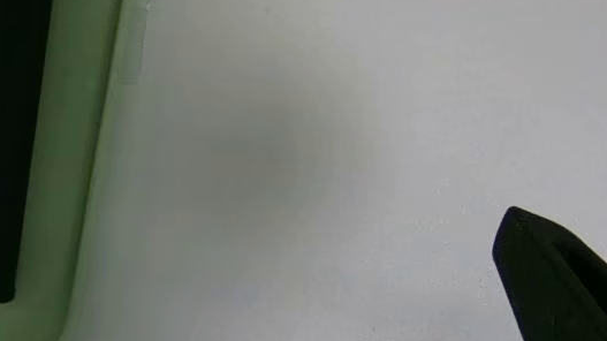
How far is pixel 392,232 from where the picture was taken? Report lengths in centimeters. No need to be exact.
about 25 centimeters
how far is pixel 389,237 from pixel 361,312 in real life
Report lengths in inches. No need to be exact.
about 1 inch
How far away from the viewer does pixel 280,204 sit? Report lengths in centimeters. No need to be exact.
about 24 centimeters
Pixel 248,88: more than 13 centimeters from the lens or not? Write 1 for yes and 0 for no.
1
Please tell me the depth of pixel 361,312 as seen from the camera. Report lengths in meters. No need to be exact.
about 0.24 meters
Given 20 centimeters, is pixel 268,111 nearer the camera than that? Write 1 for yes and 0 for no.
0
